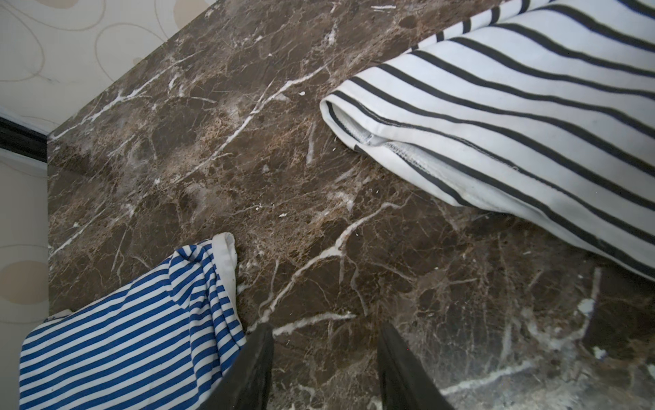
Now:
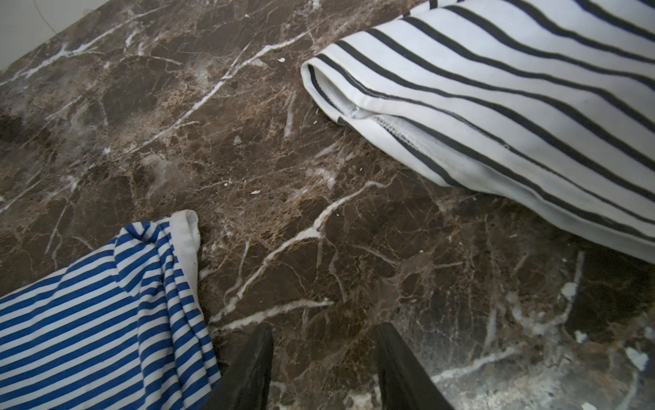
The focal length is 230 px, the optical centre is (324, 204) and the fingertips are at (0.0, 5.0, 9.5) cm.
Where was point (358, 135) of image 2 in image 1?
[373, 160]
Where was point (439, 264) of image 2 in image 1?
[454, 280]
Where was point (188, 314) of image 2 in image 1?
[230, 324]
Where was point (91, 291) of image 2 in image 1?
[151, 304]
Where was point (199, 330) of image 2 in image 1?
[239, 339]
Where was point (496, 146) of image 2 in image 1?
[505, 168]
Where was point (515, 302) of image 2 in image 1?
[530, 318]
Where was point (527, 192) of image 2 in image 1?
[534, 211]
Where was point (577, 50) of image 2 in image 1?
[585, 70]
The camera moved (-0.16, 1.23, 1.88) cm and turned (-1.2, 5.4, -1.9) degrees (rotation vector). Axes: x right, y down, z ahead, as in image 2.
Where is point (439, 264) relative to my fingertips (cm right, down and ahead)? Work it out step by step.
Same point in image 1: (454, 280)
Lens distortion: small
With the camera's turn undone = (454, 280) rotated by (1.2, -5.4, 1.9) degrees = (424, 275)
Parallax in x = 424 − 439 = -15 px
Pixels from centre = 424 − 324 = 100 px
Depth = (focal length × move right − pixels from centre × move ahead) / parallax = (230 × (-0.16) − 100 × 1.88) / (-15) = (-36.8 − 188) / (-15) = -224.8 / (-15) = 15.0 cm
Right of the camera ≈ 7.5 cm
Down from the camera ≈ 3.7 cm
From the fingertips = (right, down, depth) − fingertips = (7.5, 3.7, 15.0) − (0.0, 5.0, 9.5) = (7.5, -1.3, 5.5) cm
Would the fingertips close on that exact spot? no
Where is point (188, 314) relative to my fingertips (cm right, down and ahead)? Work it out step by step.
Same point in image 1: (230, 324)
Lens distortion: small
With the camera's turn undone = (230, 324) rotated by (1.2, -5.4, 1.9) degrees = (201, 320)
Parallax in x = 201 − 188 = 13 px
Pixels from centre = 201 − 324 = -123 px
Depth = (focal length × move right − pixels from centre × move ahead) / parallax = (230 × (-0.16) − (-123) × 1.88) / 13 = (-36.8 − (-231.24)) / 13 = 194.44 / 13 = 15.0 cm
Right of the camera ≈ -8.9 cm
Down from the camera ≈ 6.7 cm
From the fingertips = (right, down, depth) − fingertips = (-8.9, 6.7, 15.0) − (0.0, 5.0, 9.5) = (-8.9, 1.7, 5.5) cm
Would the fingertips close on that exact spot? no
